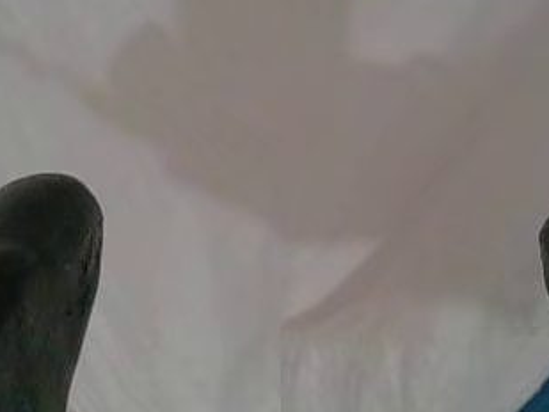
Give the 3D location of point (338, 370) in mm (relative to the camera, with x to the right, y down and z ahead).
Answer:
(32, 82, 361)

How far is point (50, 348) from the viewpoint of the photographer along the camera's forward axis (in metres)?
0.08

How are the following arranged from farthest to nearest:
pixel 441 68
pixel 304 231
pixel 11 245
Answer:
pixel 304 231 > pixel 441 68 > pixel 11 245

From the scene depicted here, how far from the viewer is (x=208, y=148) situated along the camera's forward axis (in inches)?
11.13

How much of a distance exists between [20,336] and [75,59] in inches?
8.34

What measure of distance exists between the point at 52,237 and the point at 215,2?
163 mm

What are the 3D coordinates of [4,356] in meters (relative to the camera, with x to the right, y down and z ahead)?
(-0.025, 0.014, 0.068)

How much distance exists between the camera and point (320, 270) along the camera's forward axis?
1.080 ft

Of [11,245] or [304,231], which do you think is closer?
[11,245]

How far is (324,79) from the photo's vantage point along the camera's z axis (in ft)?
0.80

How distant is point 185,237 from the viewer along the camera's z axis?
1.078ft

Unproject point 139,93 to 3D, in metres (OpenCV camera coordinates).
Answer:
(-0.051, -0.043, 0.270)

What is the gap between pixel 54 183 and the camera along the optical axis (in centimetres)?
9.8

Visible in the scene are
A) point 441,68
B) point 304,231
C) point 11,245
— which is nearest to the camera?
point 11,245

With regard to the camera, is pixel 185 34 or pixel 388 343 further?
pixel 388 343

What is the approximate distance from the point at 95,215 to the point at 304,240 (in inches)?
8.58

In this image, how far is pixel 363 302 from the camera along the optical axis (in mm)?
337

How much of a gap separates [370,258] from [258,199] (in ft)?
0.19

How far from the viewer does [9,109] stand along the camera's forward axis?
291mm

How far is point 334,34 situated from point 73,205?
152 mm

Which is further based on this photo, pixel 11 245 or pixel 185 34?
pixel 185 34

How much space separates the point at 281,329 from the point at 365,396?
0.175 feet

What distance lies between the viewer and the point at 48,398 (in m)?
0.08
